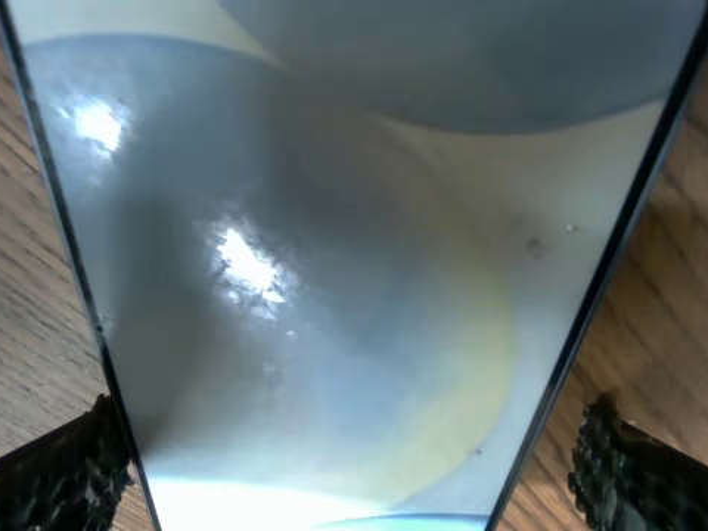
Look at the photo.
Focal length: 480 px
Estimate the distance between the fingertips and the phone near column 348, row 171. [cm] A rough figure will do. Estimated at 6 cm.
